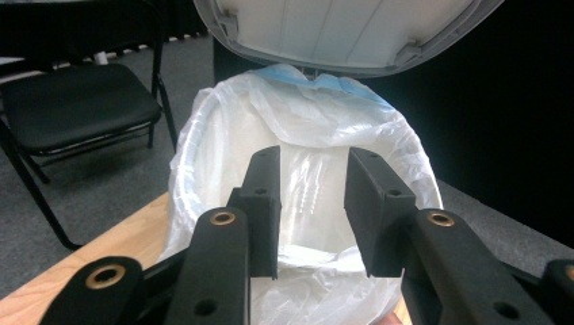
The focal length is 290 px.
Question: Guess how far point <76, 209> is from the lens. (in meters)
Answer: around 1.096 meters

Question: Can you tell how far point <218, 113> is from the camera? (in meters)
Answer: around 0.261 meters

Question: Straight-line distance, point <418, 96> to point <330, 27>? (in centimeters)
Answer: around 105.8 centimeters

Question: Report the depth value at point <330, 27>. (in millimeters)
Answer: around 238 millimeters

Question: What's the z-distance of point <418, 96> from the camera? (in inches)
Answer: around 45.8 inches

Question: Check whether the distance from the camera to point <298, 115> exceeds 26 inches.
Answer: no

